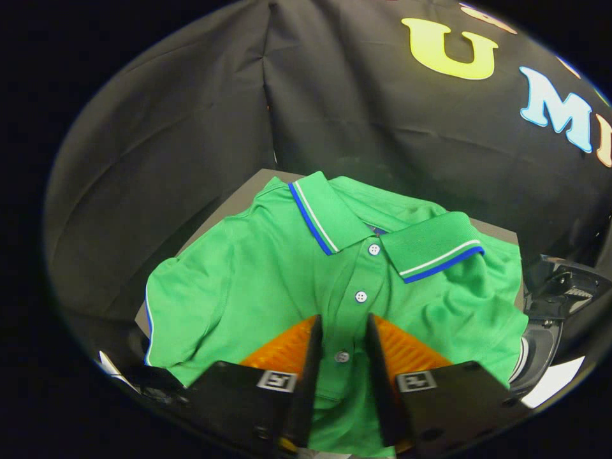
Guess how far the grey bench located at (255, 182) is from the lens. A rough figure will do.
0.33 metres
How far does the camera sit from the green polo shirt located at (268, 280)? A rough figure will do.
0.19 metres
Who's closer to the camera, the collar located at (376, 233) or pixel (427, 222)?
pixel (427, 222)
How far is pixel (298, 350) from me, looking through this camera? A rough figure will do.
0.09 metres
